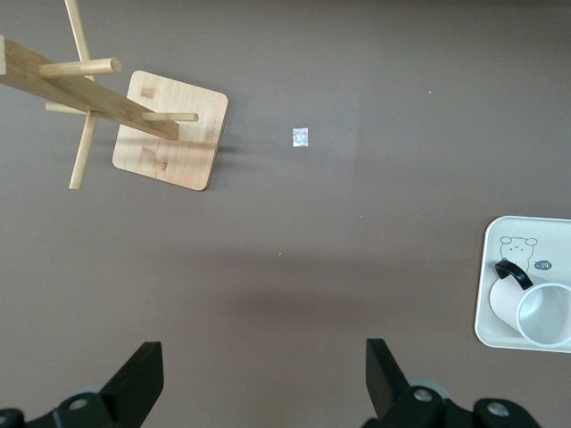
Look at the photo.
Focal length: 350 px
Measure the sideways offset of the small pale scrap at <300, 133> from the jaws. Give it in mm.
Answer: right 29
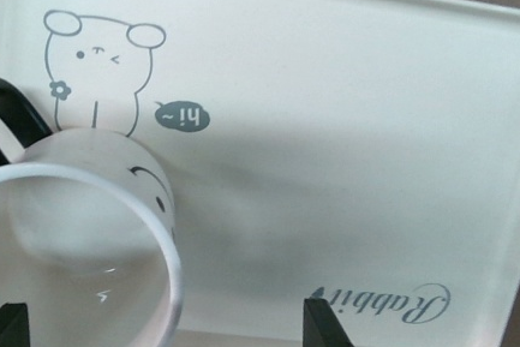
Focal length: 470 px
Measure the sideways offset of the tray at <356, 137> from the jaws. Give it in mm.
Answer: right 94
